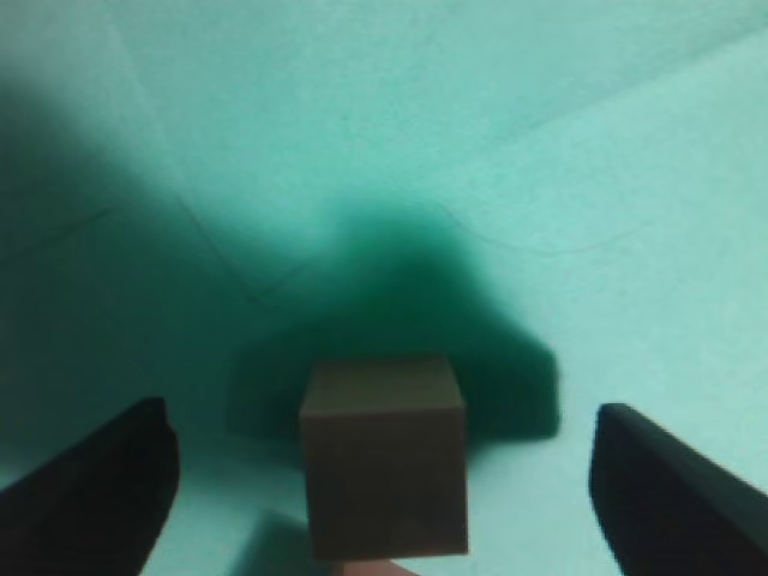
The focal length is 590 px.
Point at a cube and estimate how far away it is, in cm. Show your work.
Pixel: (382, 420)
Opposite edges: (305, 463), (464, 453)
Size in the image = √((464 - 305)² + (463 - 453)²) = 159 px
Physical size ≈ 2.9 cm
Distance from the camera = focal length · physical size / size in the image = 590 · 2.9 / 159 = 10.8 cm
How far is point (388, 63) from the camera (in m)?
0.126
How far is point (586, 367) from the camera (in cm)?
13.5
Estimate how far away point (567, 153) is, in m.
0.128
